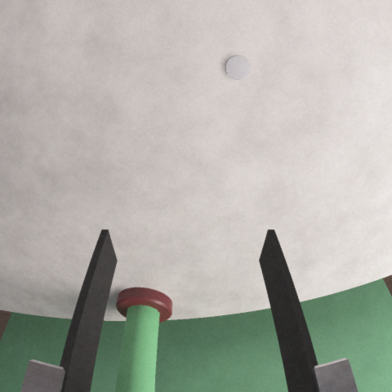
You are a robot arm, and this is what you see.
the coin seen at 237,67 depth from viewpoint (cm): 17.1
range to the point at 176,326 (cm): 52.3
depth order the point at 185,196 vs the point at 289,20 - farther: point at 185,196
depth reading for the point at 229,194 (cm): 24.5
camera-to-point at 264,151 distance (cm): 21.7
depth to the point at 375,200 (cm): 25.2
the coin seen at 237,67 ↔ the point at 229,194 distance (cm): 12.2
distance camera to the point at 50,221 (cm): 26.6
